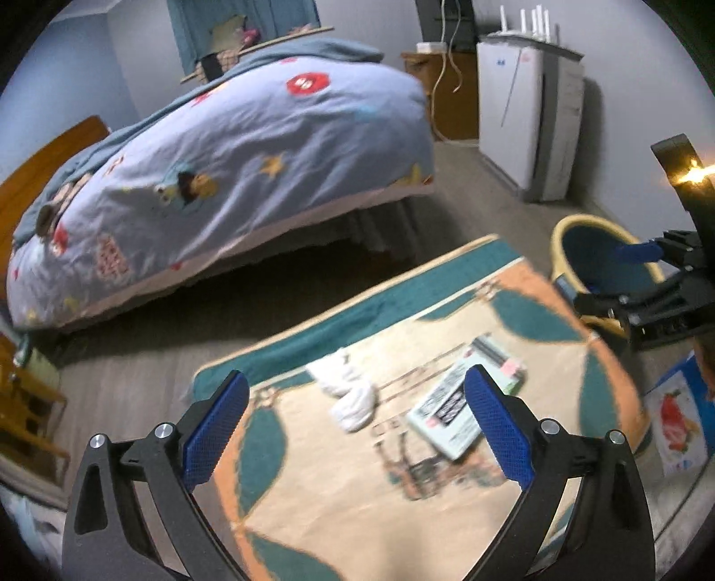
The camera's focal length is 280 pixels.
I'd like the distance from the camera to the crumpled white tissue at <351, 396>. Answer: 286 mm
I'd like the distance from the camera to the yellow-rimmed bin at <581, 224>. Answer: 369 mm
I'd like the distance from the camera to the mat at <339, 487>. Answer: 232 mm
